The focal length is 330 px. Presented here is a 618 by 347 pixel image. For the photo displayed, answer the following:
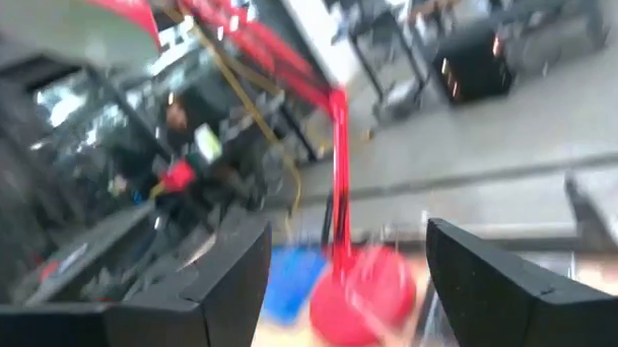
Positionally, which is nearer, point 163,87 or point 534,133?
point 534,133

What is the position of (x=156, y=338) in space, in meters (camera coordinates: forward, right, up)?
(0.043, -0.020, -0.022)

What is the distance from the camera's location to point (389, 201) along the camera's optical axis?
2313 mm

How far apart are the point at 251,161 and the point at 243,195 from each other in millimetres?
391

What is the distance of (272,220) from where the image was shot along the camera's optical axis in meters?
3.08

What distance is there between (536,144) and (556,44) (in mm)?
1030

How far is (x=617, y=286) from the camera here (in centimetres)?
28.4

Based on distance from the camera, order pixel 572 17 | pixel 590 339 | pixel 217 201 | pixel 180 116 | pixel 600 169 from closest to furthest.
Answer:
1. pixel 590 339
2. pixel 600 169
3. pixel 572 17
4. pixel 180 116
5. pixel 217 201

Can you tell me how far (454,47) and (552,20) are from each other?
2.299 feet

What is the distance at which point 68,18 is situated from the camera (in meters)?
0.26

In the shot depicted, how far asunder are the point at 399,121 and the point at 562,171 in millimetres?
1874

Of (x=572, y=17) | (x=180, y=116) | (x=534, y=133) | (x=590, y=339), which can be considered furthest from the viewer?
(x=180, y=116)

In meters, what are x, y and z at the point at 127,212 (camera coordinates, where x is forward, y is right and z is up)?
(1.275, -0.699, -0.150)

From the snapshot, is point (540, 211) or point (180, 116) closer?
point (540, 211)

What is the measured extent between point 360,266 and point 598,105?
85.18 inches

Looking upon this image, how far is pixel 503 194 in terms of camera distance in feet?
5.68

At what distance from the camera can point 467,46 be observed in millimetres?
2410

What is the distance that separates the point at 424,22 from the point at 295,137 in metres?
1.84

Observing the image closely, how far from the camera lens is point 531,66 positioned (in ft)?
7.89

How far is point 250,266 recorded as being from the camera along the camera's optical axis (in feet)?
0.27

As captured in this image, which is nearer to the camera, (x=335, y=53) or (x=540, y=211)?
(x=540, y=211)

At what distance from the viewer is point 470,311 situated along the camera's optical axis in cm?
7.7

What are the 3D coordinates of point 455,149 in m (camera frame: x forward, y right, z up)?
(2.330, 1.054, 0.172)
